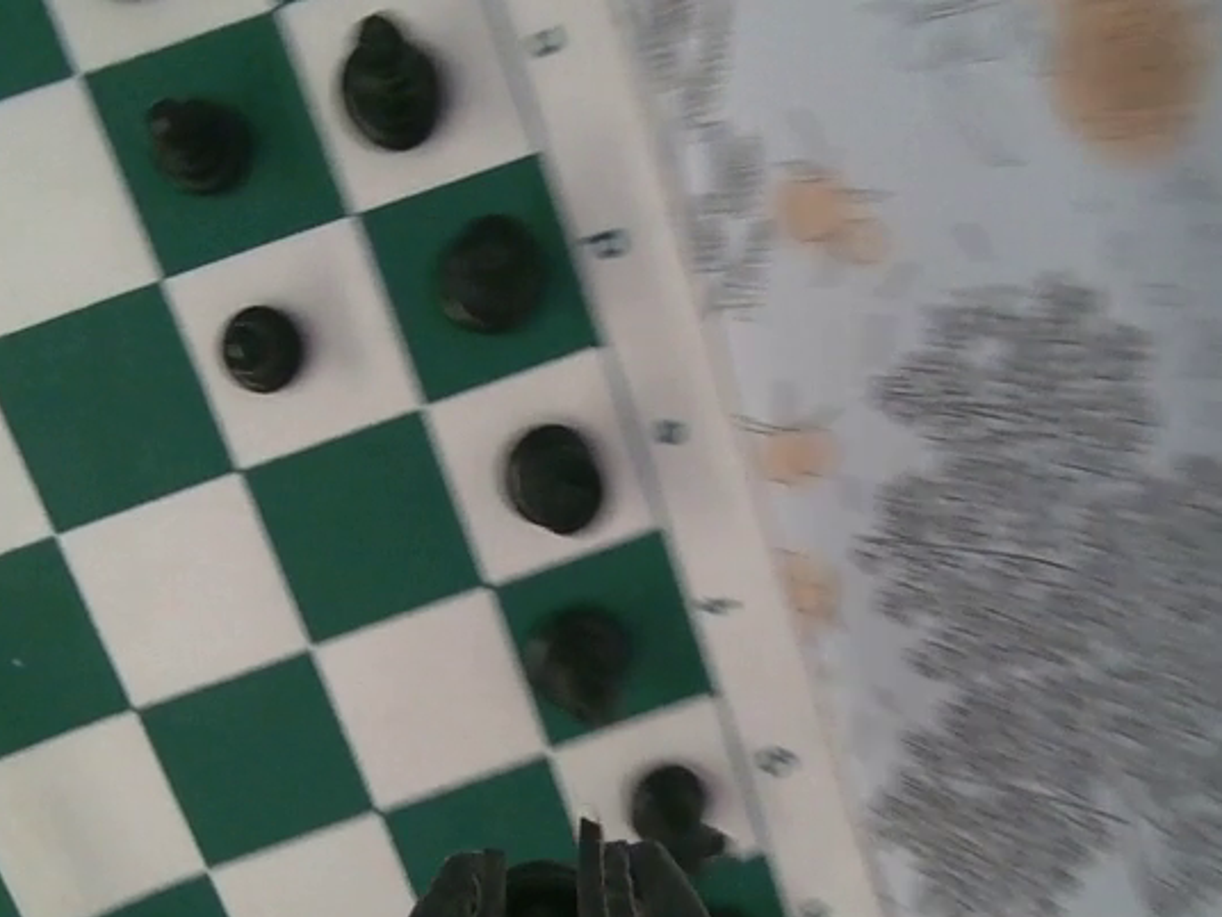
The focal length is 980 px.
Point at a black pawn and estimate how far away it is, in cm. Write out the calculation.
Pixel: (197, 131)
Opposite edges: (151, 145), (251, 145)
Apparent size = 251 − 151 = 100 px
True size ≈ 1.7 cm
Distance = focal length × true size / apparent size = 980 × 1.7 / 100 = 16.7 cm
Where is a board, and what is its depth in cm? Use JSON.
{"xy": [62, 717], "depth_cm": 19.2}
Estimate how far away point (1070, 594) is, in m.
0.21
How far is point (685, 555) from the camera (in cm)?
19.7
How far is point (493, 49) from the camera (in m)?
0.18
